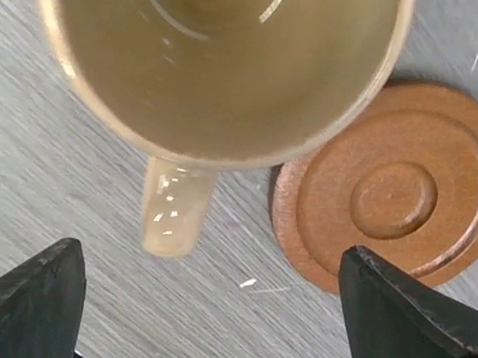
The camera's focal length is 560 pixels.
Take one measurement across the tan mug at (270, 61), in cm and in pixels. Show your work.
Physical size ≈ 7.8 cm
Edges: (60, 61), (394, 61)
Size in pixels = 394 − 60 = 334 px
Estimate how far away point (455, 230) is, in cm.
26.0
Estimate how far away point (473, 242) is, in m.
0.262
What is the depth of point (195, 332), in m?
0.294
